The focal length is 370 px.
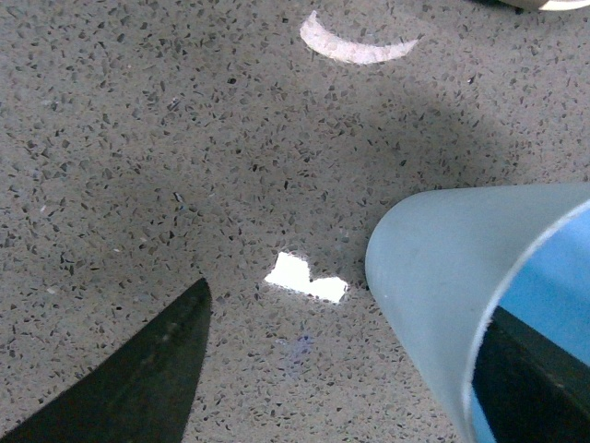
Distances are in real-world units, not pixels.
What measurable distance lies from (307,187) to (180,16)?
7.3 cm

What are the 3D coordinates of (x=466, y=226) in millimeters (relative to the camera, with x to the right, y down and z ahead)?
(42, 0, 91)

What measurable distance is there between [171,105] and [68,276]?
70 millimetres

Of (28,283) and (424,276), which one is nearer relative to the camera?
(424,276)

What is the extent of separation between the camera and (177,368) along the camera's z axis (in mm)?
78

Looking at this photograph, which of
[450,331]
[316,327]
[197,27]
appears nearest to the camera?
[450,331]

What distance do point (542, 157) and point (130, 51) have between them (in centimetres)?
17.0

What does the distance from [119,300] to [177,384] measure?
0.067 metres

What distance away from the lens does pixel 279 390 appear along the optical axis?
0.498 feet

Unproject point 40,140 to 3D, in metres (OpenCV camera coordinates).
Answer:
(-0.084, -0.028, 0.120)

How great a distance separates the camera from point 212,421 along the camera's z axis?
0.485ft

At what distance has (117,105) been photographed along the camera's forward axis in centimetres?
12.3

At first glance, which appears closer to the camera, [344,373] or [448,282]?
[448,282]

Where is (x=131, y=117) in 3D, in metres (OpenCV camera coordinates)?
(-0.056, -0.037, 0.125)

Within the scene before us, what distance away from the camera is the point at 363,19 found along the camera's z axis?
0.444 feet

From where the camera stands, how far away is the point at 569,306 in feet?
0.392

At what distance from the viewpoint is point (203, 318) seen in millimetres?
94

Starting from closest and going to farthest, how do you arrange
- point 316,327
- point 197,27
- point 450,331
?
point 450,331 → point 197,27 → point 316,327

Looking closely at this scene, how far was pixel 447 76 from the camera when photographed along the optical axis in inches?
5.71

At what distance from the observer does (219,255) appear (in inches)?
5.44

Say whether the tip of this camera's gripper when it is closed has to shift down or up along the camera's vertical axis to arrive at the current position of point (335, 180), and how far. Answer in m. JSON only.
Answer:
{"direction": "up", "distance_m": 0.036}

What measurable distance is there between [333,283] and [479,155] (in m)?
0.082

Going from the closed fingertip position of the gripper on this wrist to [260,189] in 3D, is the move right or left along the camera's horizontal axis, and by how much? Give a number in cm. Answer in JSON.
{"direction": "left", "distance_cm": 2.3}

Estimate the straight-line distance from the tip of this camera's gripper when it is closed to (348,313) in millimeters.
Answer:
55

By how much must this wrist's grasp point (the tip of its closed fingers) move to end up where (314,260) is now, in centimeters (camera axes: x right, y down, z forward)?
(-0.2, -0.5, 4.4)

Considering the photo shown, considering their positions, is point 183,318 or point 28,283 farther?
point 28,283

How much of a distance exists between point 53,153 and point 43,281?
0.145 feet
